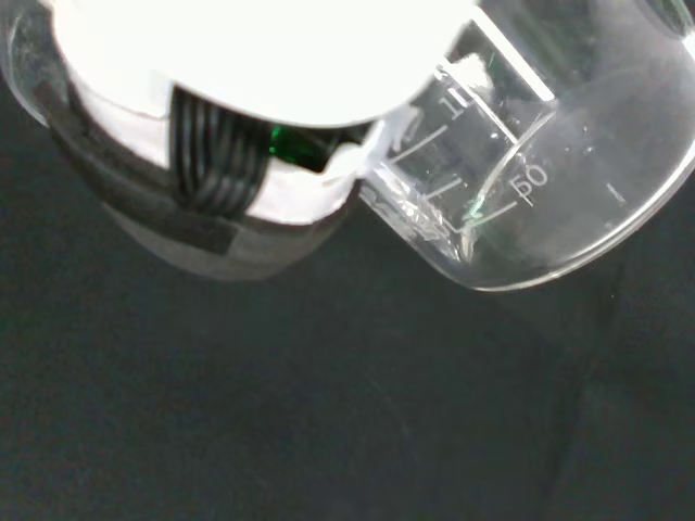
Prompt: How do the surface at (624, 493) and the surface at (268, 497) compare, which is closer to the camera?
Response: The surface at (268, 497)

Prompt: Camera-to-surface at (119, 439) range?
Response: 8.9 inches

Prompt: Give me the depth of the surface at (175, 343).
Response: 9.3 inches

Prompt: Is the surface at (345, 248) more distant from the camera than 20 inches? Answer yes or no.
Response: No

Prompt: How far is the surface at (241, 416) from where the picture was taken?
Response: 9.7 inches

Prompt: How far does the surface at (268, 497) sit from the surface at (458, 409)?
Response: 3.6 inches

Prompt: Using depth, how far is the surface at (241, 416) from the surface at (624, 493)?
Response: 7.9 inches

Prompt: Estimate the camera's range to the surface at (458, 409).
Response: 11.4 inches

